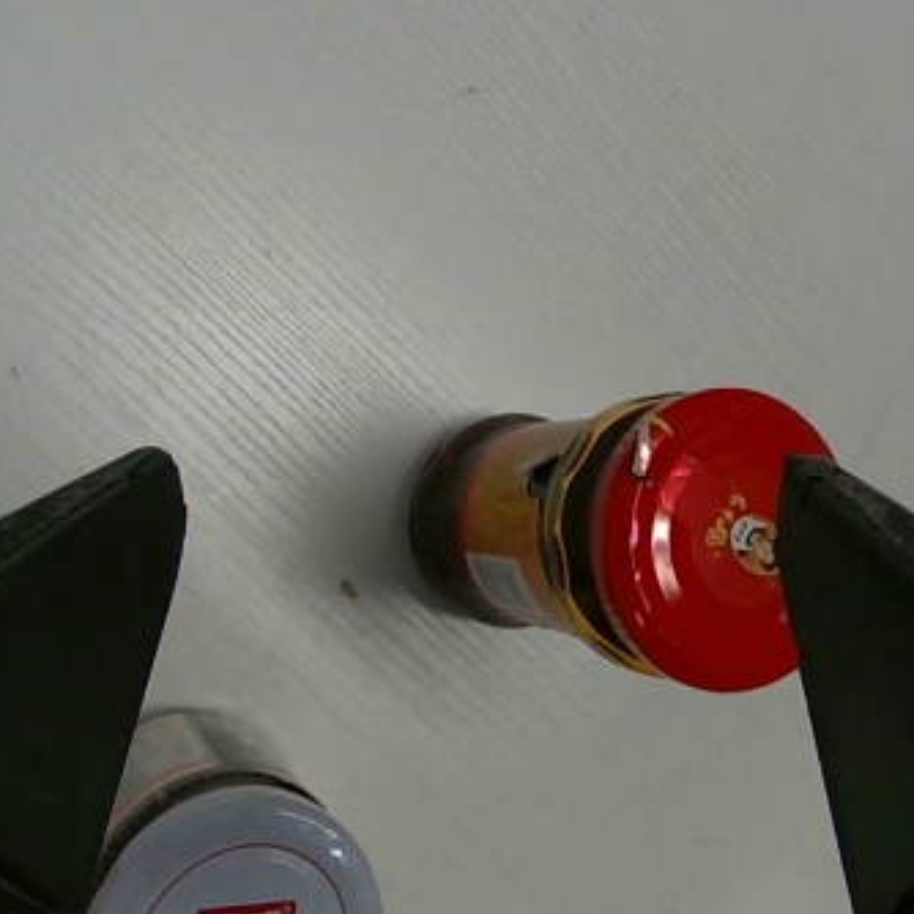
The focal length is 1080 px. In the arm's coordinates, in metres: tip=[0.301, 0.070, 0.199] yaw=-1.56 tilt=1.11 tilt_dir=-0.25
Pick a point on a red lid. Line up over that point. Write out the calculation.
Red lid: at (693, 480)
Going straight down, the gripper lands at: (205, 503)
Gap right in the image ≈ 0.073 m
Gap up in the image ≈ 0.003 m
Image right, in the arm's axes = (cos(yaw), sin(yaw)) = (cos(-1.56), sin(-1.56)) = (0.011, -1.000)
Image up, in the arm's axes = (-sin(yaw), cos(yaw)) = (1.000, 0.011)
Move = gap right × image right + gap up × image up = 0.073 × (0.011, -1.000) + 0.003 × (1.000, 0.011) = (0.004, -0.073) m
Target = tip + move = (0.301, 0.070) + (0.004, -0.073) = (0.305, -0.003) m
Length of the move = √(0.004² + (-0.073)²) = 0.073 m
Lined up already (within 0.02 m)? 0.073 ≥ 0.02, so no
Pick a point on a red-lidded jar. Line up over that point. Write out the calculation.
Red-lidded jar: at (617, 529)
Going straight down, the gripper lands at: (205, 503)
Gap right in the image ≈ 0.056 m
Gap up in the image ≈ -0.008 m
Image right, in the arm's axes = (cos(yaw), sin(yaw)) = (cos(-1.56), sin(-1.56)) = (0.011, -1.000)
Image up, in the arm's axes = (-sin(yaw), cos(yaw)) = (1.000, 0.011)
Move = gap right × image right + gap up × image up = 0.056 × (0.011, -1.000) + (-0.008) × (1.000, 0.011) = (-0.007, -0.056) m
Target = tip + move = (0.301, 0.070) + (-0.007, -0.056) = (0.294, 0.014) m
Length of the move = √((-0.007)² + (-0.056)²) = 0.056 m
Lined up already (within 0.02 m)? 0.056 ≥ 0.02, so no
